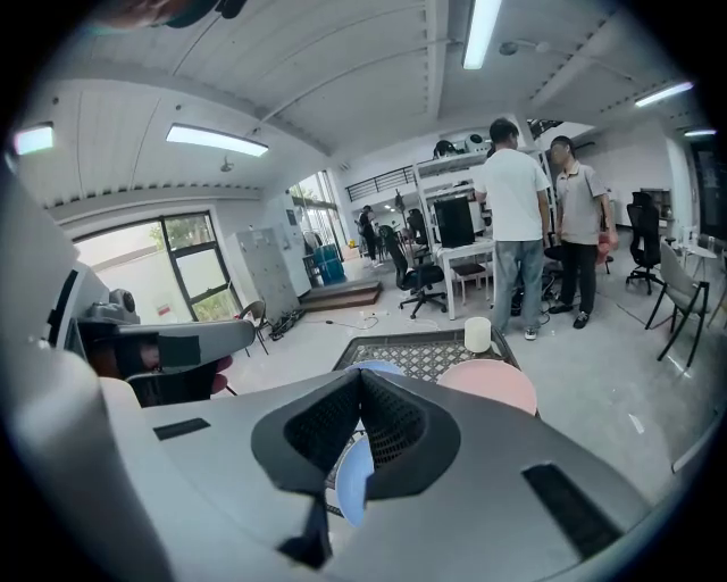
[request] Depth estimate for the surface at (285, 155), please. Report lengths in cm. Just the number.
[reply] 230
[request] Is the surface at (273, 231) in excess of 600 centimeters from the lens? Yes or no?
[reply] No
[request] Say which is nearer to the lens: the surface at (244, 198) or the surface at (485, 296).
[reply] surface at (485, 296)
[request] Distance, the surface at (512, 281) to the surface at (509, 269), in cm? Just the number.
[reply] 11
[request] For my depth test, please say which of the surface at (512, 281) and the surface at (295, 266) is the farther object.
[reply] surface at (295, 266)
[request] depth of the surface at (509, 269)
Report lengths in cm. Just the number.
[reply] 108
